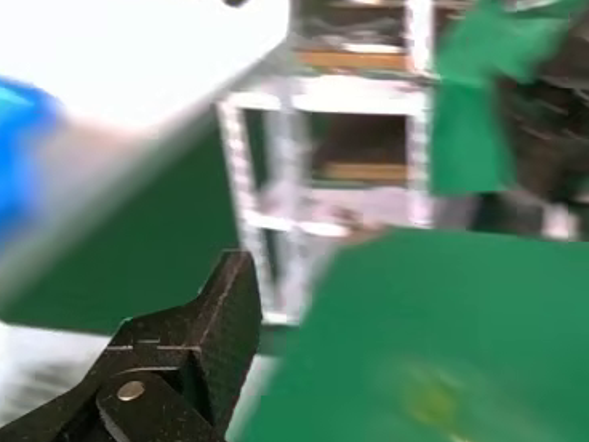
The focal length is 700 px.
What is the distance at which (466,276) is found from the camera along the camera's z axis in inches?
29.54

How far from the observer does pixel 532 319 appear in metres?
0.678

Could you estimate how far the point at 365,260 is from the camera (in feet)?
2.611

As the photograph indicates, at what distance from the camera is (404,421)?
1.959 feet

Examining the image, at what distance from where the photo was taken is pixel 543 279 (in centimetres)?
72.5

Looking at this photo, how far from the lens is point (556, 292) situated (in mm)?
706

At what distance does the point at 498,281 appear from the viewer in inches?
28.91
